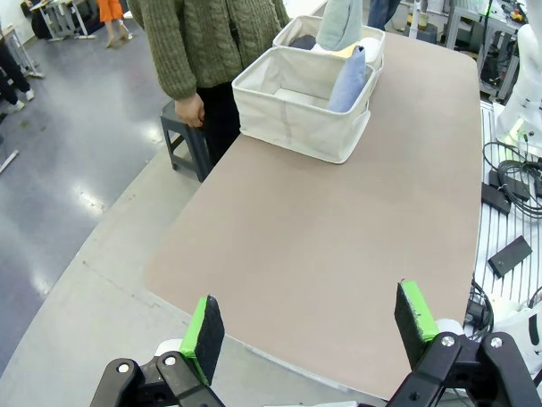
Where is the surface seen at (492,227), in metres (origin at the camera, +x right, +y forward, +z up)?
(0.603, 0.737, -0.064)

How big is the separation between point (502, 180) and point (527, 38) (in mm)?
460

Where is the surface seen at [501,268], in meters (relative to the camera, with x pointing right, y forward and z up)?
(0.574, 0.652, -0.161)

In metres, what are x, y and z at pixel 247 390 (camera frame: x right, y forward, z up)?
(-0.096, 1.174, -0.766)

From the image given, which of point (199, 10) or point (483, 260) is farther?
point (199, 10)

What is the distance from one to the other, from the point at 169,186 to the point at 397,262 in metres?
1.56

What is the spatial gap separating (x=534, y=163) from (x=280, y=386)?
4.120 feet

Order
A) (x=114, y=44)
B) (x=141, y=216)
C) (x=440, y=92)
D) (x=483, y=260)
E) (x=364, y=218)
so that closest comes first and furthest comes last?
1. (x=364, y=218)
2. (x=483, y=260)
3. (x=440, y=92)
4. (x=141, y=216)
5. (x=114, y=44)

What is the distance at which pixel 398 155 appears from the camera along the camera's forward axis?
2.336 ft

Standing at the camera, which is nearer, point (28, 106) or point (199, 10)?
point (199, 10)

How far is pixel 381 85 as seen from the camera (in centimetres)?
87.5

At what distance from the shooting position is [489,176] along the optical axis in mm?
822

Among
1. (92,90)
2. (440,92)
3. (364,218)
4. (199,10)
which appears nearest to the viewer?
(364,218)

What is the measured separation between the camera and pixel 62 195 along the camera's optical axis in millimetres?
1935

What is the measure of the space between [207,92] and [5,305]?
1819mm

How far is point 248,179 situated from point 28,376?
1.68m

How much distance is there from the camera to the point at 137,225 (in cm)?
171.8

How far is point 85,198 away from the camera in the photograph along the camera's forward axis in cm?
189.6

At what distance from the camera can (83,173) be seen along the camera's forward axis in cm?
203.9

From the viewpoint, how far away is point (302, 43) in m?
0.90

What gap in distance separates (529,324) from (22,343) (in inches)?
84.84

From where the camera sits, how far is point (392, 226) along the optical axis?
609mm

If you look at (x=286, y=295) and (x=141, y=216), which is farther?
(x=141, y=216)
